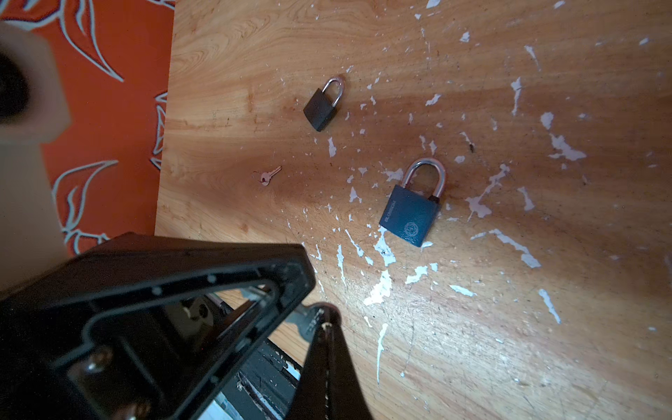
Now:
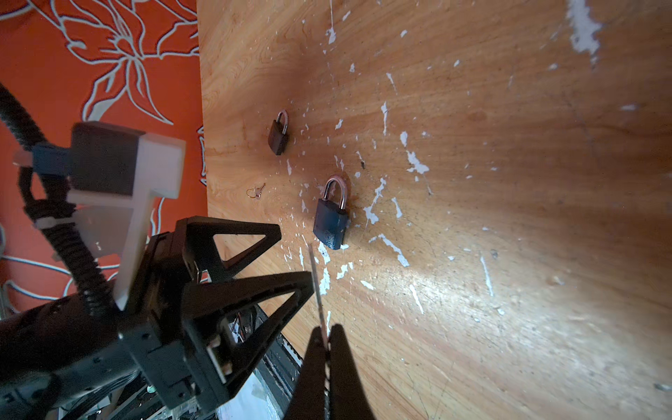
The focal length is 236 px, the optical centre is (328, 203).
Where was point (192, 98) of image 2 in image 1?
[154, 55]
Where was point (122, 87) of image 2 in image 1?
[52, 12]
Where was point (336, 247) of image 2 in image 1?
[418, 243]
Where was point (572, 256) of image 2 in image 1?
out of view
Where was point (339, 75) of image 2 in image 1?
[440, 44]
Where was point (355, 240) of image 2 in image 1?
[446, 236]
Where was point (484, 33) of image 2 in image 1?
out of view
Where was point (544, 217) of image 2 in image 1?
out of view
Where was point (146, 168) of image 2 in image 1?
moved
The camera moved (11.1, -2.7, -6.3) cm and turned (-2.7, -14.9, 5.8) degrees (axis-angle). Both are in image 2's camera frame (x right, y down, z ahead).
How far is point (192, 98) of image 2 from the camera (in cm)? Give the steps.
Match in image 1: (154, 55)
Lens distortion: small, but non-square pixels can throw off triangulation
Estimated depth ~ 67.8 cm
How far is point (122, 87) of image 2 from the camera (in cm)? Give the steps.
Match in image 1: (52, 12)
Lens distortion: small, but non-square pixels can throw off triangulation
Estimated depth ~ 58.4 cm
